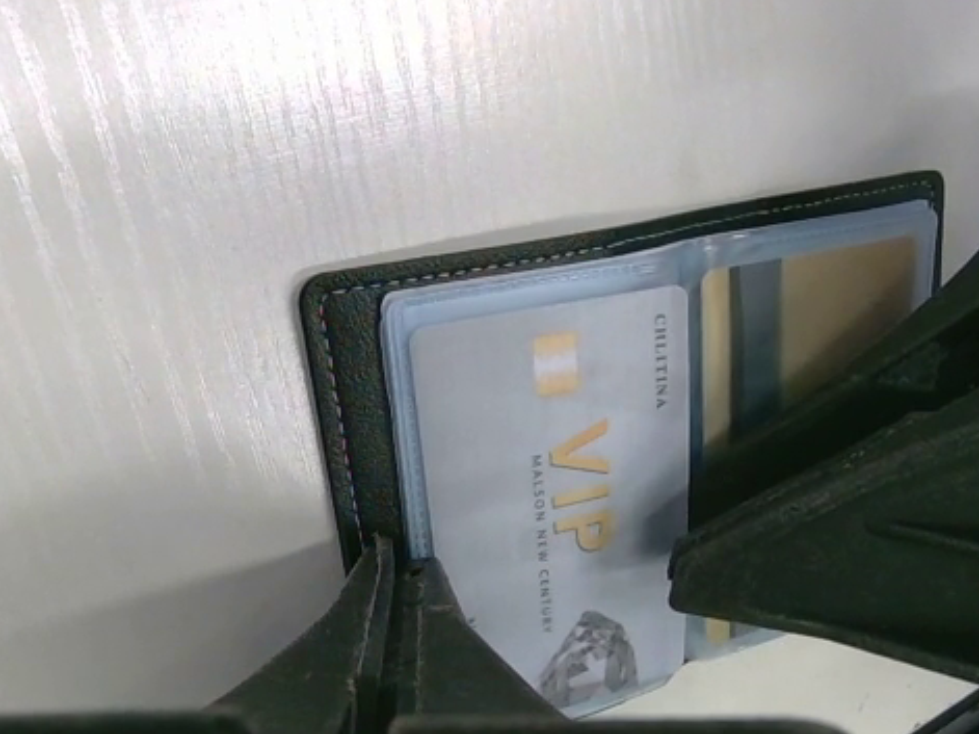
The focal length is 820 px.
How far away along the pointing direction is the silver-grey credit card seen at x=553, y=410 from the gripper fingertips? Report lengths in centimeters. About 2.3 centimeters
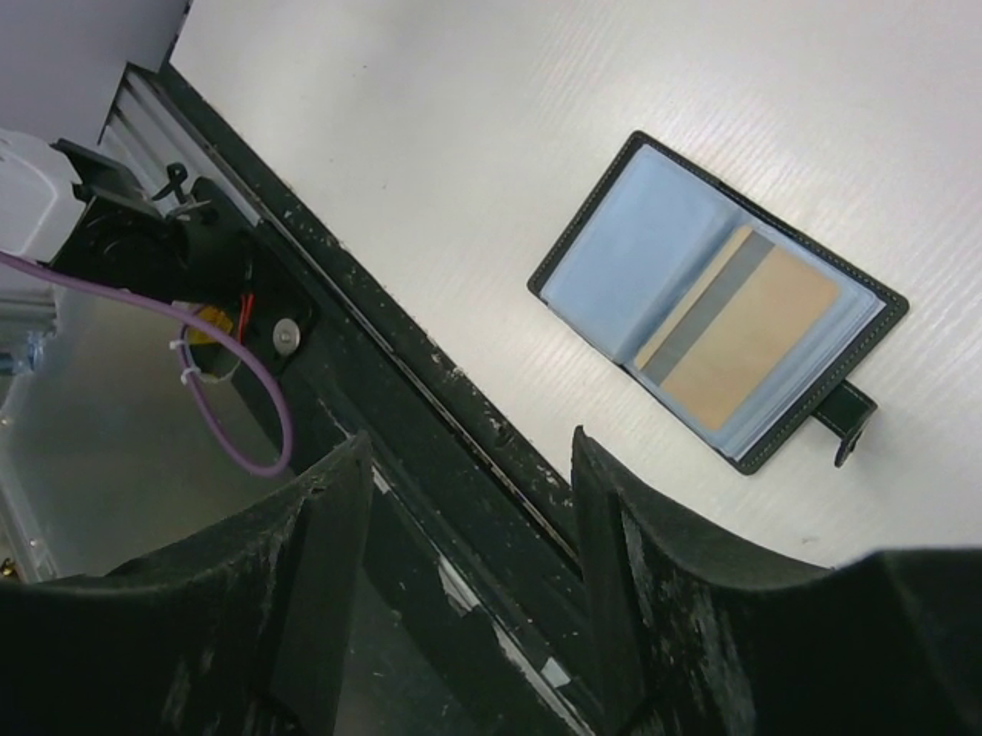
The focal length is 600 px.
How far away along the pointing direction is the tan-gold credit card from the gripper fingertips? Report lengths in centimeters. About 12.3 centimeters
